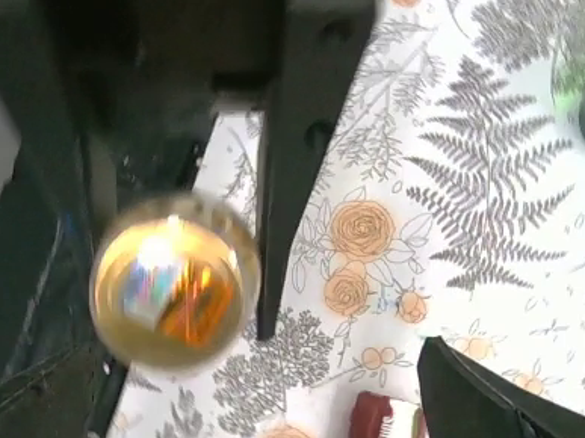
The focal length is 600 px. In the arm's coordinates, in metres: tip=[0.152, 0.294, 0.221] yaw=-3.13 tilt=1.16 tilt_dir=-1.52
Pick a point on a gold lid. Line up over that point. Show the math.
Gold lid: at (174, 293)
Going straight down, the gripper lands at: (291, 413)
Gap right in the image ≈ -0.020 m
Gap up in the image ≈ 0.014 m
Image right, in the arm's axes = (cos(yaw), sin(yaw)) = (cos(-3.13), sin(-3.13)) = (-1.000, -0.012)
Image up, in the arm's axes = (-sin(yaw), cos(yaw)) = (0.012, -1.000)
Move = gap right × image right + gap up × image up = -0.020 × (-1.000, -0.012) + 0.014 × (0.012, -1.000) = (0.020, -0.014) m
Goal = tip + move = (0.152, 0.294) + (0.020, -0.014) = (0.172, 0.280) m
Distance to move = √(0.020² + (-0.014)²) = 0.024 m
Lined up to begin with (within 0.02 m)? 0.024 ≥ 0.02, so no
